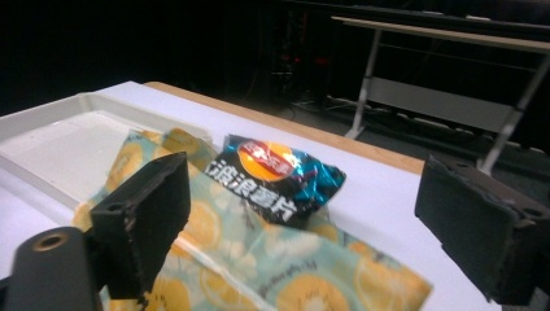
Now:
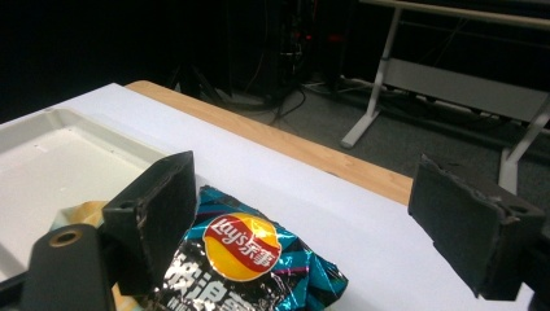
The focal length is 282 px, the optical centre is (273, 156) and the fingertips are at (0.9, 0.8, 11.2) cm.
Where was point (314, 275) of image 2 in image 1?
[321, 178]
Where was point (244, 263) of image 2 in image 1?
[268, 170]
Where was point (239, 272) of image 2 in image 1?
[265, 175]
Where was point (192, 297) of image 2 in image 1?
[232, 187]
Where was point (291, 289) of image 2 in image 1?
[303, 187]
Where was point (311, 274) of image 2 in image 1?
[319, 178]
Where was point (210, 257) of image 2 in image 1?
[244, 164]
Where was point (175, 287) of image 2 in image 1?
[220, 180]
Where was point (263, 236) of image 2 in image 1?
[281, 153]
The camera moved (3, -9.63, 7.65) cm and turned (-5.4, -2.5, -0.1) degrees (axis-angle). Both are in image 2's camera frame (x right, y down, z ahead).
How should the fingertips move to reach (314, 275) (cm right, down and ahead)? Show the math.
Same point in image 1: (321, 178)
Lens distortion: small
With the camera's turn undone = (321, 178) rotated by (5.4, 2.5, 0.1) degrees = (334, 152)
Shift in y = 152 - 275 = -123 px
Pixels from centre = 152 - 156 = -4 px
Depth = (focal length * move down - pixels from centre * move ahead) / shift = (282 * (-9.63) - (-4) * 7.65) / (-123) = (-2715.66 - (-30.6)) / (-123) = -2685.06 / (-123) = 21.8 cm
Right of the camera = (x - centre x) * depth / focal length = (314 - 273) * 21.8 / 282 = 3.2 cm
Down from the camera = (y - centre y) * depth / focal length = (275 - 156) * 21.8 / 282 = 9.2 cm
Offset = (right, down, depth) - fingertips = (3.2, 9.2, 21.8) - (0.9, 0.8, 11.2) = (2.3, 8.4, 10.6) cm
Between the fingers? no
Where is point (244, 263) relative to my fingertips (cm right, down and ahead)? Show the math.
Same point in image 1: (268, 170)
Lens distortion: small
With the camera's turn undone = (268, 170) rotated by (5.4, 2.5, 0.1) degrees = (280, 143)
Shift in y = 143 - 263 = -120 px
Pixels from centre = 143 - 156 = -13 px
Depth = (focal length * move down - pixels from centre * move ahead) / shift = (282 * (-9.63) - (-13) * 7.65) / (-120) = (-2715.66 - (-99.45)) / (-120) = -2616.21 / (-120) = 21.8 cm
Right of the camera = (x - centre x) * depth / focal length = (244 - 273) * 21.8 / 282 = -2.2 cm
Down from the camera = (y - centre y) * depth / focal length = (263 - 156) * 21.8 / 282 = 8.3 cm
Offset = (right, down, depth) - fingertips = (-2.2, 8.3, 21.8) - (0.9, 0.8, 11.2) = (-3.1, 7.5, 10.6) cm
Between the fingers? no
